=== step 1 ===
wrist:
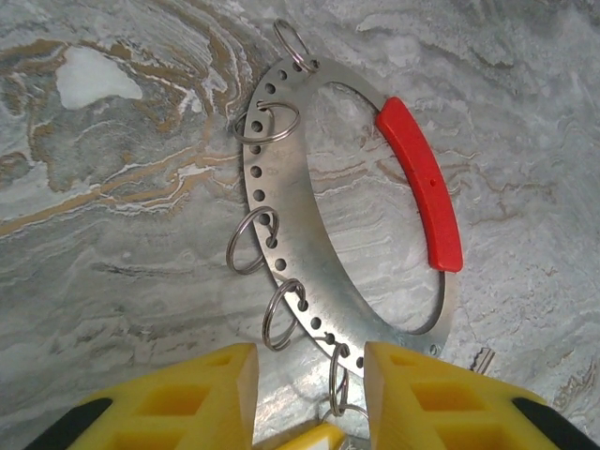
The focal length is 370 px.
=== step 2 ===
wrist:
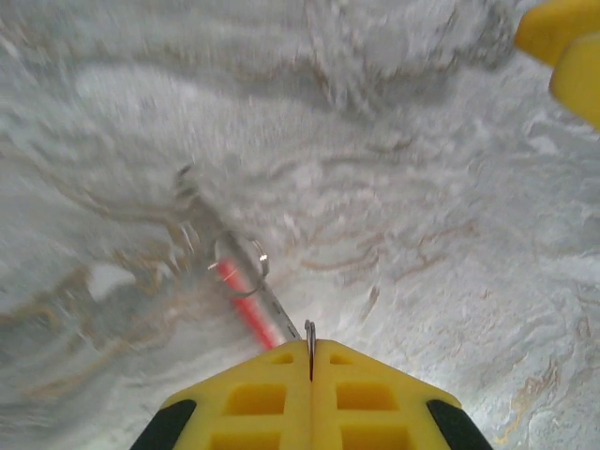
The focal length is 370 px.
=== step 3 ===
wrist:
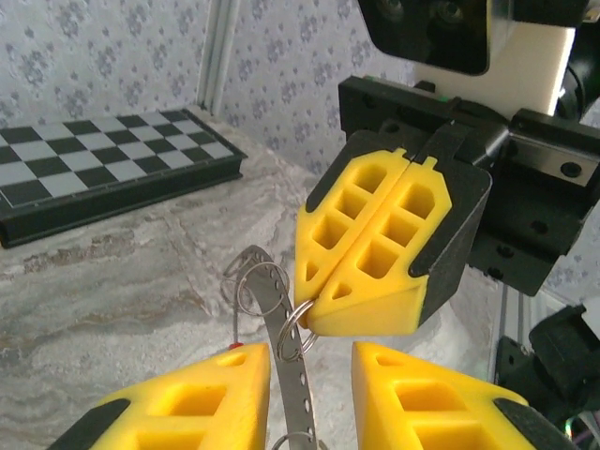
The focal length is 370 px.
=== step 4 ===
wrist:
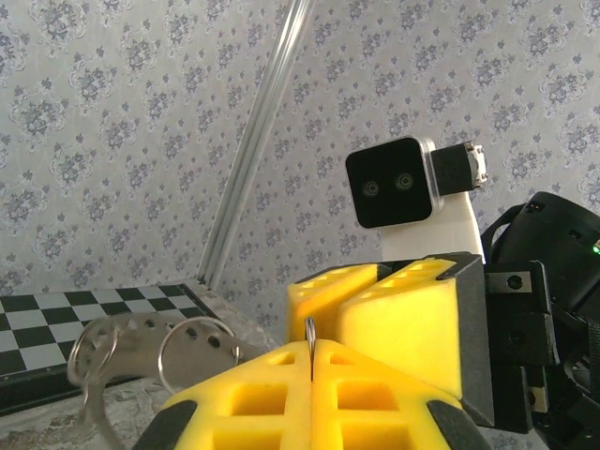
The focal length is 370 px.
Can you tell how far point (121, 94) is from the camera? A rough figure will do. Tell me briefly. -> About 58 cm.
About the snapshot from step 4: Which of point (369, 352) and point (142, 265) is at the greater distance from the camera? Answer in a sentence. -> It's point (142, 265).
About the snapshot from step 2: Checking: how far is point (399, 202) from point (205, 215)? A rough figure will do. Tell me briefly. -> Estimated: 13 cm.
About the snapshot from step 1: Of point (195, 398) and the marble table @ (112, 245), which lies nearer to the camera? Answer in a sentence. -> Point (195, 398) is the nearer one.
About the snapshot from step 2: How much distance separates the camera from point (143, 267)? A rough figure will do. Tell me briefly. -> Estimated at 19 cm.
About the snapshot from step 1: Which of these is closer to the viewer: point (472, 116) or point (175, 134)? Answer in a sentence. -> I'd say point (175, 134).
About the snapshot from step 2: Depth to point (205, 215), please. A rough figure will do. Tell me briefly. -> Maybe 21 cm.
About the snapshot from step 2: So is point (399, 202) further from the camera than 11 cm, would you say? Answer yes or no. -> Yes
